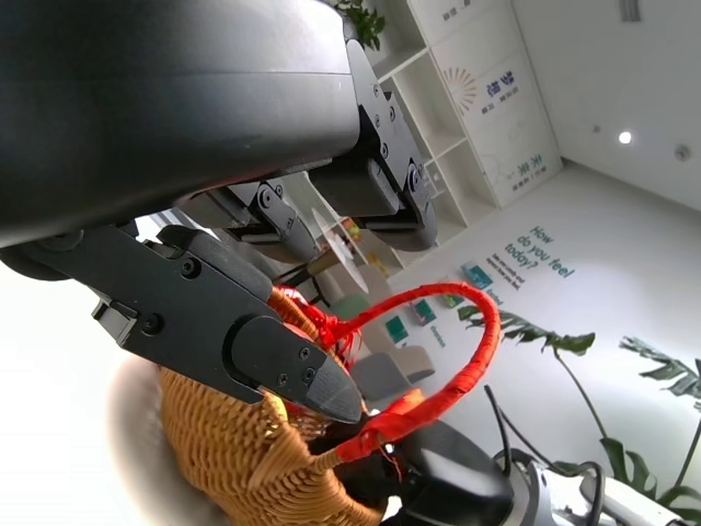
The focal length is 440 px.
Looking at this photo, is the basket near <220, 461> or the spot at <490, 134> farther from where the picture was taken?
the spot at <490, 134>
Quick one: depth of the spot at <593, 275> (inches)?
about 122.5 inches
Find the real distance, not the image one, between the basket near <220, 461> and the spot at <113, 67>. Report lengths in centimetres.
about 22.0 centimetres
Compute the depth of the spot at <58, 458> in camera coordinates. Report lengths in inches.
about 7.7 inches
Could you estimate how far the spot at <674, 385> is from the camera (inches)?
about 70.3 inches
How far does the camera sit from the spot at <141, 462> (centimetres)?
about 23.7 centimetres
